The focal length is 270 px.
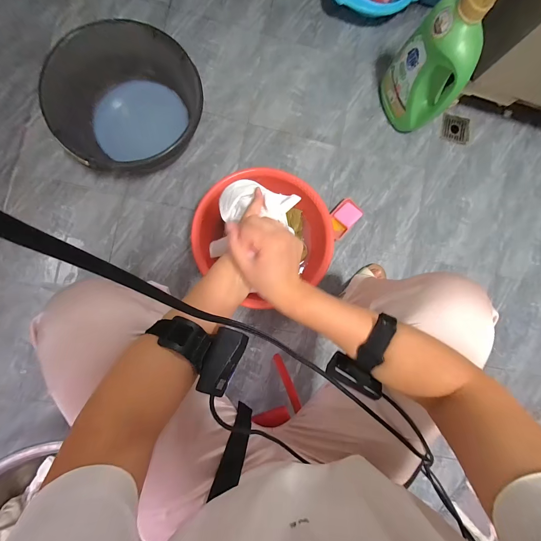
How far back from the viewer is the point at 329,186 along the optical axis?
871mm

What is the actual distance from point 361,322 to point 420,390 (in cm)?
8.9

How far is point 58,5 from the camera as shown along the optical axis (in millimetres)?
806

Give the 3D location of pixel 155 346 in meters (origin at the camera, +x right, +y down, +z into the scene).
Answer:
(-0.120, 0.080, 0.281)

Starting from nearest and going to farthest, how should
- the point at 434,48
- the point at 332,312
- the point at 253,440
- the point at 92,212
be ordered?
the point at 332,312 → the point at 253,440 → the point at 434,48 → the point at 92,212

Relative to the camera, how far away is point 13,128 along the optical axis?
0.810 metres

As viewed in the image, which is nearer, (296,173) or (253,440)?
(253,440)

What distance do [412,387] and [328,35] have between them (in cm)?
111.6

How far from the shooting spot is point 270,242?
30.2 centimetres

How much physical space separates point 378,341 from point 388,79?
91.1 cm

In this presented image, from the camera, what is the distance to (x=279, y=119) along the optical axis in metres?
0.868

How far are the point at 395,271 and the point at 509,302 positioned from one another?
44.6cm

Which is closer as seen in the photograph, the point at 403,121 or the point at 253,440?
the point at 253,440

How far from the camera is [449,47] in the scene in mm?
648

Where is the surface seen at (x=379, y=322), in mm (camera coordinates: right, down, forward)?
(125, 60, 306)

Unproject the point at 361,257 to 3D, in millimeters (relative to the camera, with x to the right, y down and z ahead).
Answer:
(299, -42, 876)

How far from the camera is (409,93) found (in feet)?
2.582

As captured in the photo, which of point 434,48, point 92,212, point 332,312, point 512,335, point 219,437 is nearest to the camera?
point 332,312

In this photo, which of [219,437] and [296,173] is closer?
[219,437]

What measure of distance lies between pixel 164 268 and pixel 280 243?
1.998 feet

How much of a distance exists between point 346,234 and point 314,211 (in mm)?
177

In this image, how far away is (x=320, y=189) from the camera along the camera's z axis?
34.00 inches

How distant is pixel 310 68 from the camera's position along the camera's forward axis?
0.882 meters
